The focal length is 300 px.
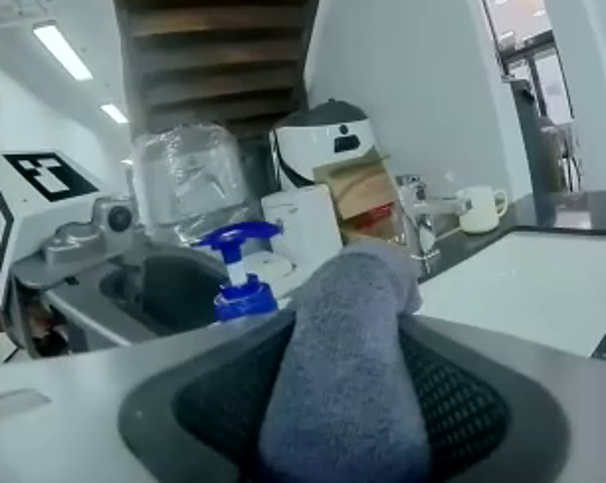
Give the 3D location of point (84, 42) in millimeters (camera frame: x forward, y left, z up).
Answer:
(2199, 2214, 1748)

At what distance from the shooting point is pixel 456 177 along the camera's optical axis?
1217mm

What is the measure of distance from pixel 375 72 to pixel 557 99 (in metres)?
6.469

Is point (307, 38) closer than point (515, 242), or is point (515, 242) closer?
point (515, 242)

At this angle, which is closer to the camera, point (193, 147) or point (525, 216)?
point (525, 216)

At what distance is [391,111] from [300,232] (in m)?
0.864

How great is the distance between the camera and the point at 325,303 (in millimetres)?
97

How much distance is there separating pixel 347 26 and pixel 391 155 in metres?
0.873

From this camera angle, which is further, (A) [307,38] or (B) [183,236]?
(A) [307,38]

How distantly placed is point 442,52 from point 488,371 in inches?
54.44

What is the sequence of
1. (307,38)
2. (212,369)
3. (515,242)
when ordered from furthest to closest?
(307,38), (515,242), (212,369)

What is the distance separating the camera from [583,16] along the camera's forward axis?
0.867 m

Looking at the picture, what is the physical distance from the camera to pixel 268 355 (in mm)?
91

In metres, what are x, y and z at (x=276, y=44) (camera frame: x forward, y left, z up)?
(1.926, 0.244, 1.448)

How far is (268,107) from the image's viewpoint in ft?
7.896

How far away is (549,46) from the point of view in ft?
13.938

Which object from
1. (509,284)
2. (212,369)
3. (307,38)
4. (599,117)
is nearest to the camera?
(212,369)

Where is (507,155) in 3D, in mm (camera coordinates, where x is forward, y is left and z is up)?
(969, -803, 309)

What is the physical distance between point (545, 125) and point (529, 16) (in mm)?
5841

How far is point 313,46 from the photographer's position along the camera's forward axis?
191.3cm

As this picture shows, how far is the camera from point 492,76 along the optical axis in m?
0.900

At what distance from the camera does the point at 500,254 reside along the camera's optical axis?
508mm

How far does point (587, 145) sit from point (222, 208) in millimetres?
2027
